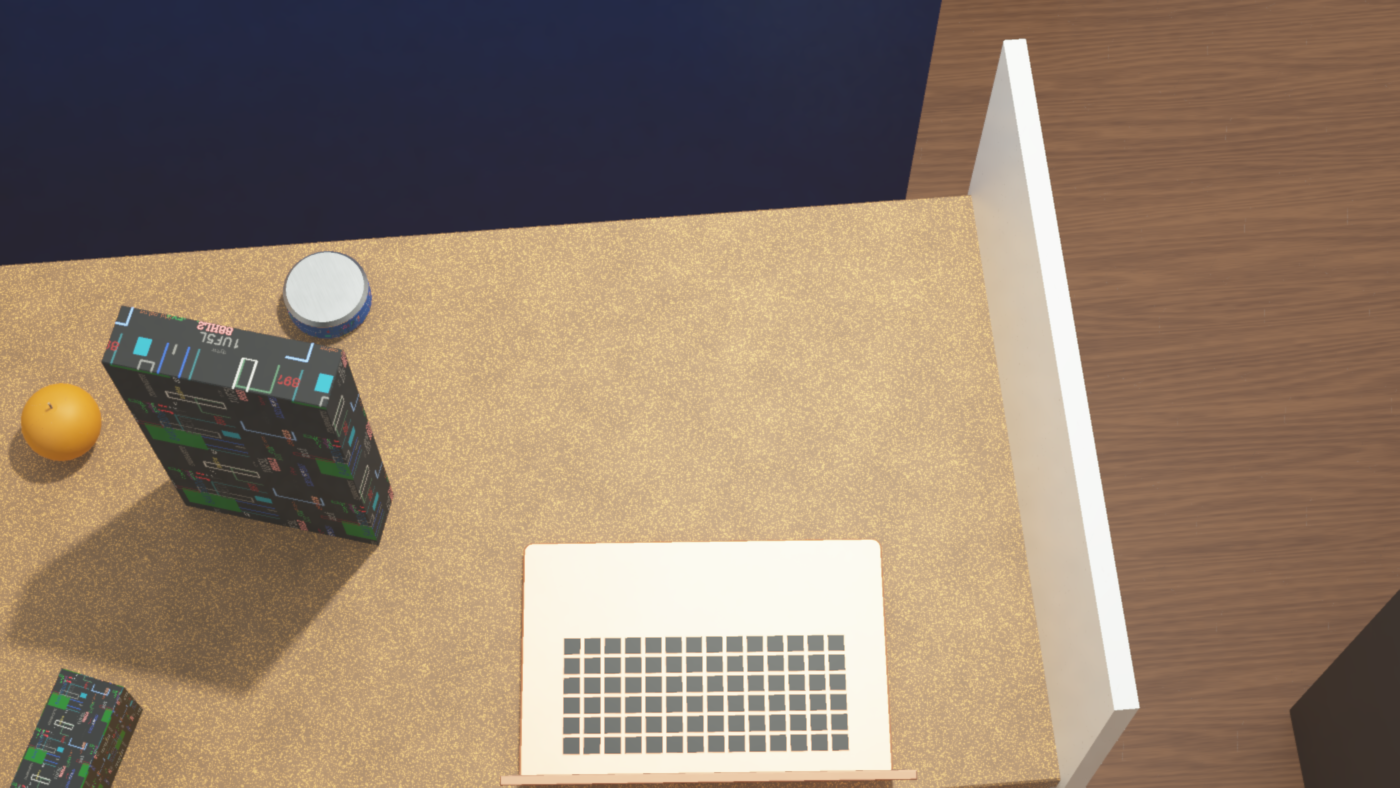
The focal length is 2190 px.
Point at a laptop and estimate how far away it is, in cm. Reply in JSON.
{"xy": [704, 663], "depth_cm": 204.0}
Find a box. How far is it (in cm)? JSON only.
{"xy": [252, 423], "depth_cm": 186.6}
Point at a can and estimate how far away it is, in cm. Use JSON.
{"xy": [327, 294], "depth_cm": 216.9}
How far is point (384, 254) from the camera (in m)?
2.23
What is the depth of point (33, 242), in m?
2.81
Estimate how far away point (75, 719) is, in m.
1.95
